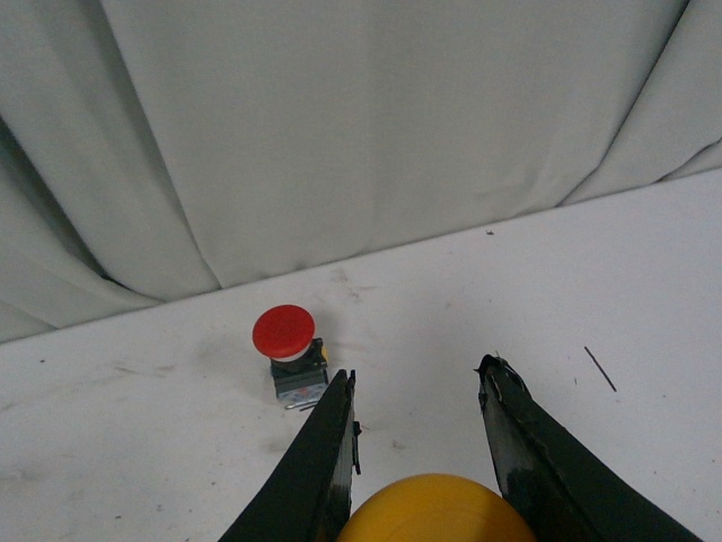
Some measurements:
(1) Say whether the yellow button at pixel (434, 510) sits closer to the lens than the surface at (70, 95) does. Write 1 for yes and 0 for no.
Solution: 1
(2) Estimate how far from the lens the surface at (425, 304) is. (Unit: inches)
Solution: Its depth is about 14.4 in.
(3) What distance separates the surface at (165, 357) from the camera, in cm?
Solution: Its depth is about 34.8 cm.
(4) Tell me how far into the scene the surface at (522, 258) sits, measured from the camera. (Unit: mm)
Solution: It's roughly 392 mm from the lens.
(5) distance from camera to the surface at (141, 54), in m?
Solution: Estimated at 0.208 m.
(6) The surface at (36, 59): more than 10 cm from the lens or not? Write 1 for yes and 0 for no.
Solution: 1
